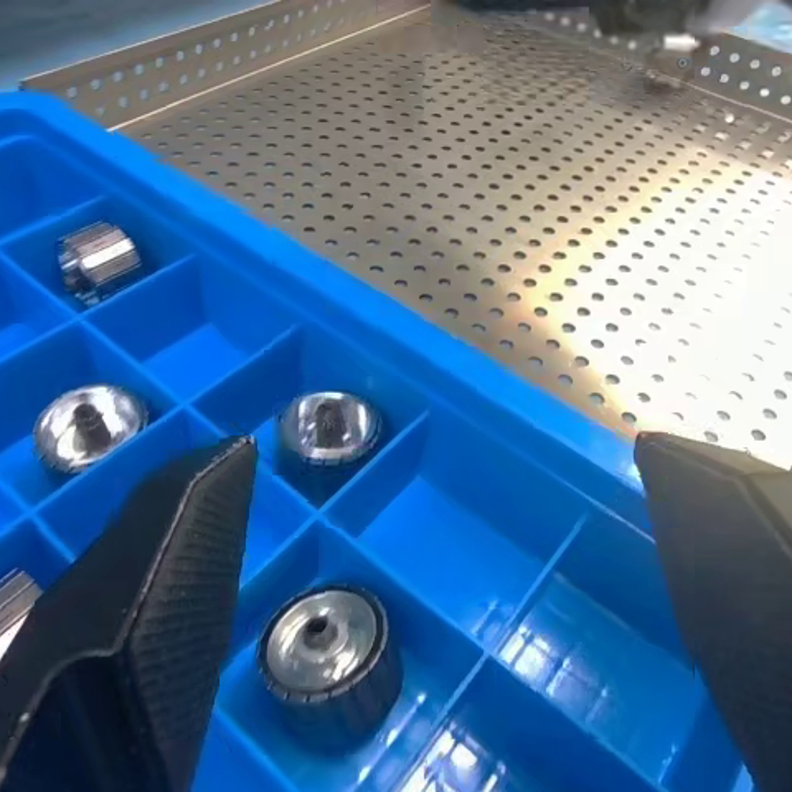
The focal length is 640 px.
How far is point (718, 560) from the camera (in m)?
0.079
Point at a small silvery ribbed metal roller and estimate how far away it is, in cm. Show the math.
Pixel: (329, 659)
Endpoints: (300, 597), (369, 735)
Size in the image = √((369 - 300)² + (735 - 597)²) = 154 px
Physical size ≈ 3.9 cm
Distance from the camera = focal length × physical size / size in the image = 640 × 3.9 / 154 = 16.2 cm
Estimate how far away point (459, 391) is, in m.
0.191
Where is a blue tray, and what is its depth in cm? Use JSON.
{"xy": [494, 527], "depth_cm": 20.8}
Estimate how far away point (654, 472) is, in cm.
9.6
